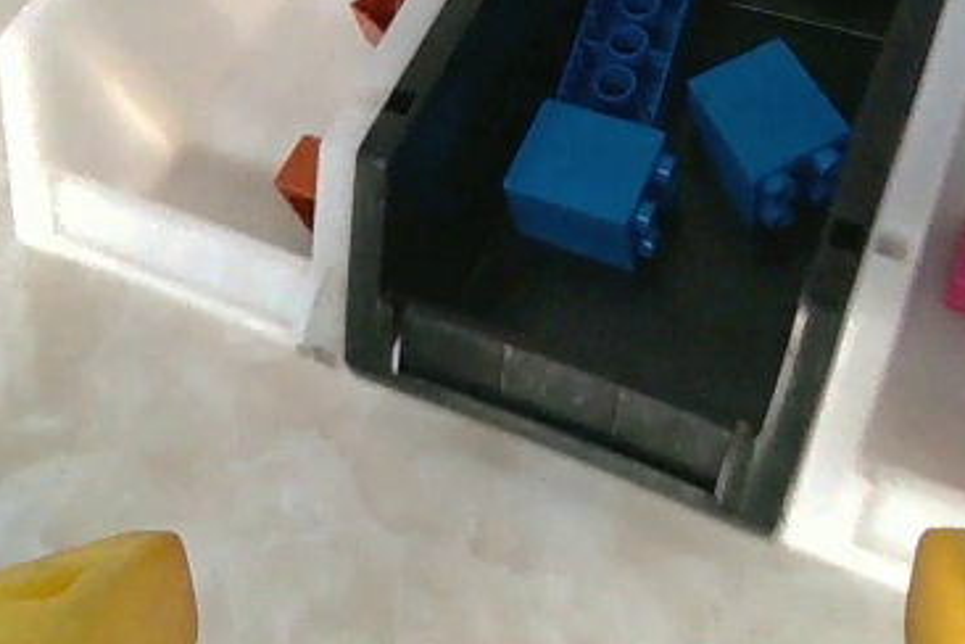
Sideways adjustment for the black bin @ (573, 391) (centimetres)?
Right 0.7cm
